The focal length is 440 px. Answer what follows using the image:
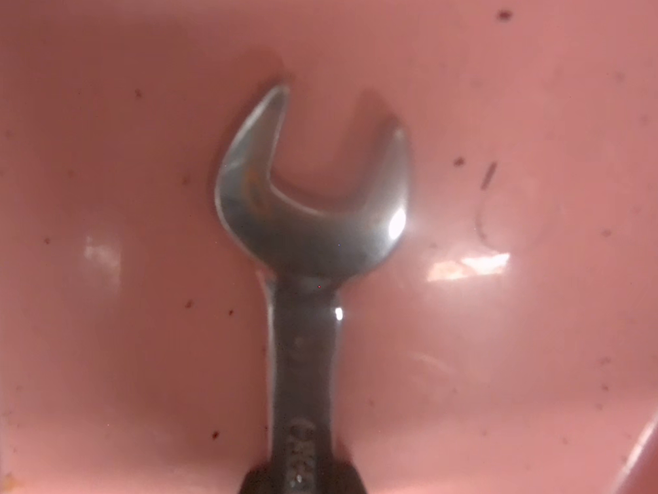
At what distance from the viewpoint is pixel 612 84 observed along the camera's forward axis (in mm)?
61

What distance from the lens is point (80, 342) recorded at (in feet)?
0.266

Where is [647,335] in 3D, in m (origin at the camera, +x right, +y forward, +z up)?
(0.057, 0.083, -0.015)

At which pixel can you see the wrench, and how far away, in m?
(311, 246), 0.072 m

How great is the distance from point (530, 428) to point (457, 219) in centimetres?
4.9

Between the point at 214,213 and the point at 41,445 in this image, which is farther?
the point at 41,445

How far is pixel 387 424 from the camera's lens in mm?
92

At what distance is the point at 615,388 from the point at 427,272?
0.046 metres

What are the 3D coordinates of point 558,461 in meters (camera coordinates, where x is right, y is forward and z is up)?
(0.048, 0.098, -0.042)

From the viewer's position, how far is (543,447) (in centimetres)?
9.6

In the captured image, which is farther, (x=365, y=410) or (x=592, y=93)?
(x=365, y=410)

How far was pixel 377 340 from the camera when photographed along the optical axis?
8.2cm

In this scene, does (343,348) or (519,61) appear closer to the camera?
(519,61)

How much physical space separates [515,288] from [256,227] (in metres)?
0.045

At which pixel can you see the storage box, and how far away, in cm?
(567, 133), 6.4 cm

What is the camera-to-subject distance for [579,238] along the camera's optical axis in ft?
0.241

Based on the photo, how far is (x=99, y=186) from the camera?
0.223 ft

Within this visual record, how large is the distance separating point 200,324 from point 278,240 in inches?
0.89

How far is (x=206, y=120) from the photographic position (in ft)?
0.206
